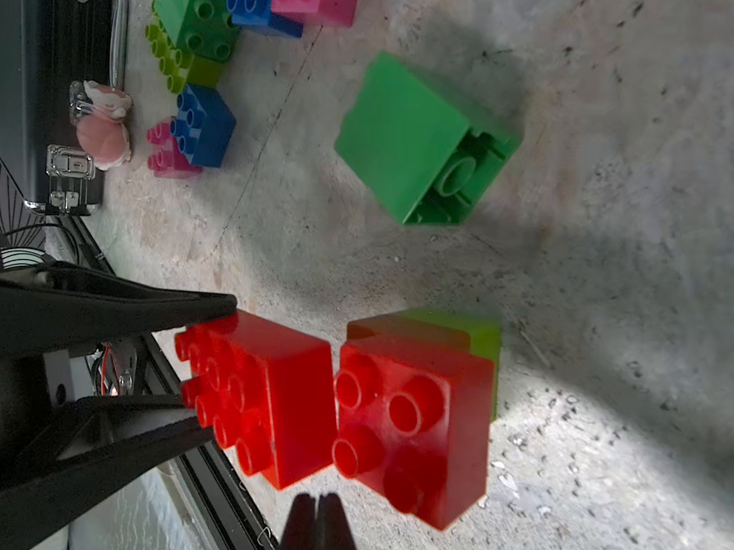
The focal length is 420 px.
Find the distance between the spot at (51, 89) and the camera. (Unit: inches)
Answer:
13.0 in.
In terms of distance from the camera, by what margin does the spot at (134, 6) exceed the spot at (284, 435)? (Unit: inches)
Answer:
The spot at (134, 6) is 8.3 in farther back.
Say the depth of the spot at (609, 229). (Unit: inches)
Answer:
Somewhere near 4.8 in.
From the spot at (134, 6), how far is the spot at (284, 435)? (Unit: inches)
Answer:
Straight line: 14.2 in.
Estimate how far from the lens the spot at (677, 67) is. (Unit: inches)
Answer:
4.4 in or so.
